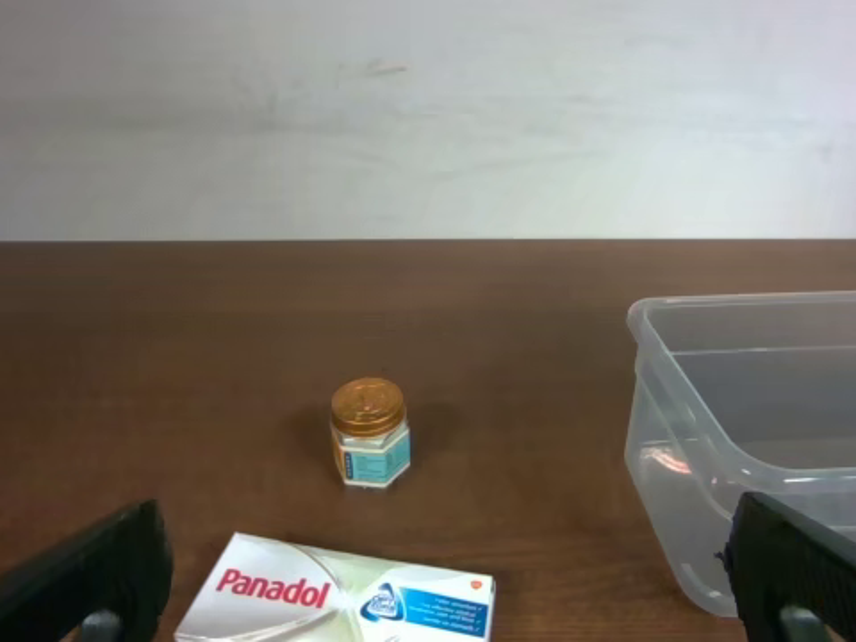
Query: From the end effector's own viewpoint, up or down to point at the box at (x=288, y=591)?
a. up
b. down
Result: b.
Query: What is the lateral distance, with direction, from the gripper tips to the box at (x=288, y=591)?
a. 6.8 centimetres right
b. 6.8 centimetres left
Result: b.
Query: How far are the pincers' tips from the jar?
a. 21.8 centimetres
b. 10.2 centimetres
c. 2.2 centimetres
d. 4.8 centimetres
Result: a.
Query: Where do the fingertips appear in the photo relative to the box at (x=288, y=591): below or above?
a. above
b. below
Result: a.
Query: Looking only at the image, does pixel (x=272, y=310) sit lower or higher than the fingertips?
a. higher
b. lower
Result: a.
